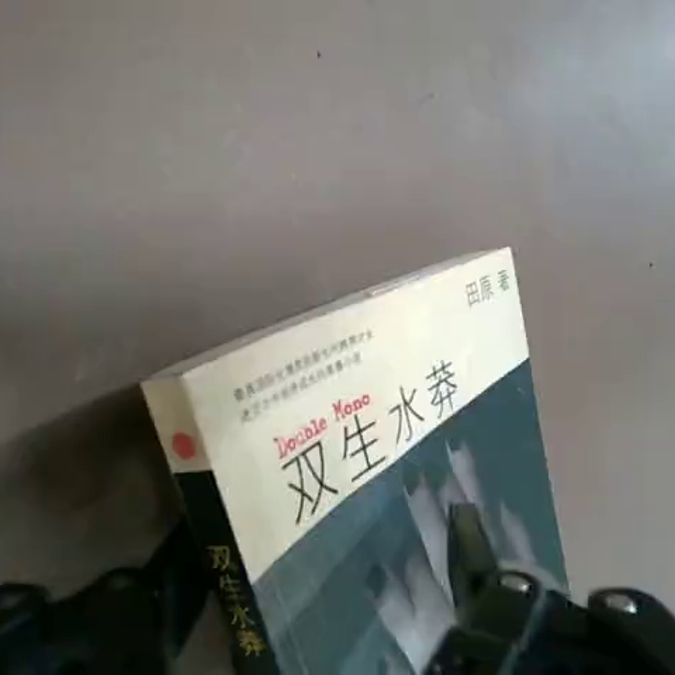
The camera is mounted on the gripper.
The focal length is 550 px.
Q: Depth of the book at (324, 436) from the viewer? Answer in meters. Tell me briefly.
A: Looks like 0.145 meters.
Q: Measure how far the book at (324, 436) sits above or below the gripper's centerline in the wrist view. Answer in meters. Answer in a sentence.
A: Jog 0.027 meters up.
